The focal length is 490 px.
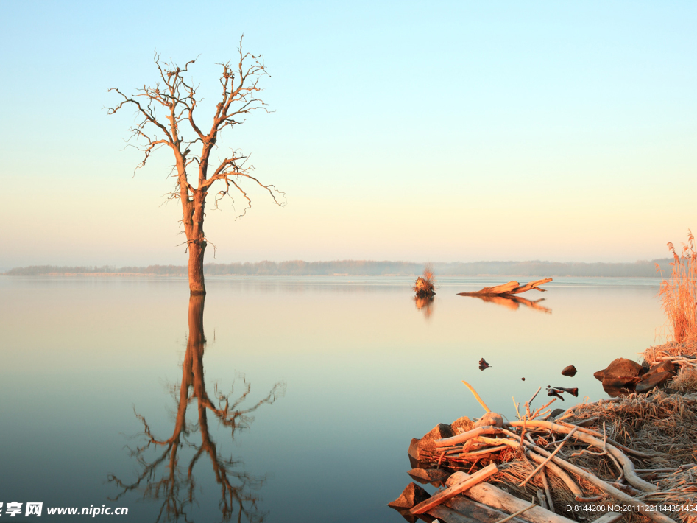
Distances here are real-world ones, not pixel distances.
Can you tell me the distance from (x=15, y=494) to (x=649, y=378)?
7077mm

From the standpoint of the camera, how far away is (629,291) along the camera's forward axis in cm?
3180

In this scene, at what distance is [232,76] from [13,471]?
1973 cm

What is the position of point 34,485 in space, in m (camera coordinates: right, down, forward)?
(-2.13, 1.52, 3.30)

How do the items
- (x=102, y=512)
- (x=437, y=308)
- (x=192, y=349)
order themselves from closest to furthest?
(x=102, y=512) < (x=192, y=349) < (x=437, y=308)

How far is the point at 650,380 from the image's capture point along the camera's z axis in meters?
6.48

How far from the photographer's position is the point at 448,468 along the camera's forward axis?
3.98 meters

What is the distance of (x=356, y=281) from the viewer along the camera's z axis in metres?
55.1

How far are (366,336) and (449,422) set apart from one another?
19.5 feet

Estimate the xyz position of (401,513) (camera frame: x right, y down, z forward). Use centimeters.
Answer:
(35, 169, 326)

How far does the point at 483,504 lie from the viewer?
3.28m

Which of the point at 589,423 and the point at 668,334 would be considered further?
the point at 668,334

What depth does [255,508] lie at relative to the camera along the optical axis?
3.16 meters

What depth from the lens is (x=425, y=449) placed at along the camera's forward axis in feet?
13.4

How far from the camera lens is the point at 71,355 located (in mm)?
8048

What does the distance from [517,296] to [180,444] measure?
2700cm

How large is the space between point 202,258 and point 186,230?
1.49 m

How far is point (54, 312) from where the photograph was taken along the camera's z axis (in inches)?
576

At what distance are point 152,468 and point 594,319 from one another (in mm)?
14169

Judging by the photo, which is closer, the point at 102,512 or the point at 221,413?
the point at 102,512

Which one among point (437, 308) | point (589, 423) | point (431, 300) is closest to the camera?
point (589, 423)

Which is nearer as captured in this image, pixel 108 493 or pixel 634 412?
pixel 108 493

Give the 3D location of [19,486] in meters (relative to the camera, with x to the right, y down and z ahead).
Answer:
(-2.21, 1.51, 3.28)
